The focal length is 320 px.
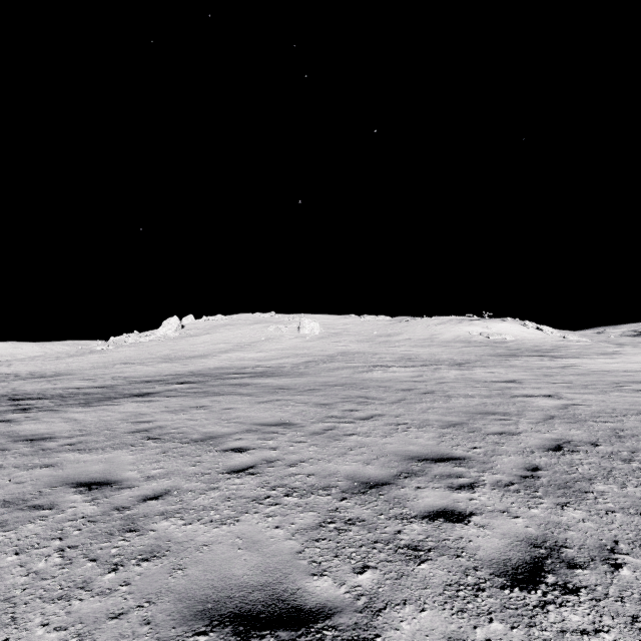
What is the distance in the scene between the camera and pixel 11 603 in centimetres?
270

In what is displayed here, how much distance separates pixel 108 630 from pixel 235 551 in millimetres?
1146

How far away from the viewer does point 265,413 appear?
31.4 feet

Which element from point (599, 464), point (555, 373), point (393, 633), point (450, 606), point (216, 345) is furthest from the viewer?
point (216, 345)

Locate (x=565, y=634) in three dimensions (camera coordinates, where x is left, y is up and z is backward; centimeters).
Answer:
(-175, -224, -229)

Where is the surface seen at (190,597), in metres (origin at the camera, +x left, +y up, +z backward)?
(1.10, -2.35, -2.72)

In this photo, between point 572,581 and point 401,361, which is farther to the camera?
point 401,361

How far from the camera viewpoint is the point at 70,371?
29484mm

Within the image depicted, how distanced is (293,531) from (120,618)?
5.53ft

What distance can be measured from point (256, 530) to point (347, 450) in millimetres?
2888

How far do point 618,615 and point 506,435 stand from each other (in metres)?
4.85

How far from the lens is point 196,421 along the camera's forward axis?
8891mm

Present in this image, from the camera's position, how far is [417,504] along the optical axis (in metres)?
4.15

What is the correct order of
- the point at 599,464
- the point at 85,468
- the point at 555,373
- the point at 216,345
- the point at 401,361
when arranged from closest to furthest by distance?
the point at 599,464 → the point at 85,468 → the point at 555,373 → the point at 401,361 → the point at 216,345

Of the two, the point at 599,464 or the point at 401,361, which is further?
the point at 401,361

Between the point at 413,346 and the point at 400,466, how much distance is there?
2783cm

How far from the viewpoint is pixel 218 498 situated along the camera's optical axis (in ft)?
14.6

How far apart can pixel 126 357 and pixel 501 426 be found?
3874 cm

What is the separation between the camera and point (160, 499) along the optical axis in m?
4.47

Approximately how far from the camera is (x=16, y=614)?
2.59 metres

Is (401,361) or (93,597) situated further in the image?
(401,361)

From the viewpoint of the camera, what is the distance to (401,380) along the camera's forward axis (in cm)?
1534

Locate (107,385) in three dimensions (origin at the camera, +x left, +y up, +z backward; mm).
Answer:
(12140, -3685, -18281)
